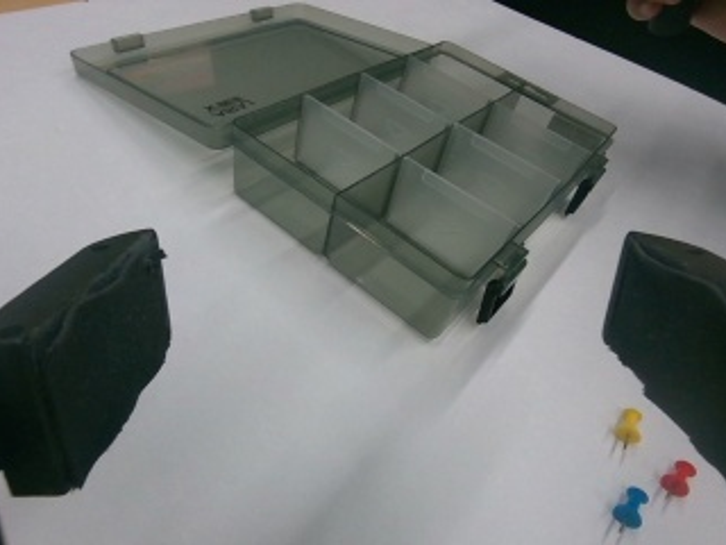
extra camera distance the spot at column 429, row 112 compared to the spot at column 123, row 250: 19 centimetres.
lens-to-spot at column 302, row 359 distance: 20 centimetres.
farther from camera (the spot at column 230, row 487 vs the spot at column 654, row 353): The spot at column 230, row 487.
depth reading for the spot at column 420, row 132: 28 centimetres.
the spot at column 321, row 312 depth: 21 centimetres.
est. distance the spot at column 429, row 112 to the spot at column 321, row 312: 13 centimetres.
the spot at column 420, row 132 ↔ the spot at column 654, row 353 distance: 21 centimetres.
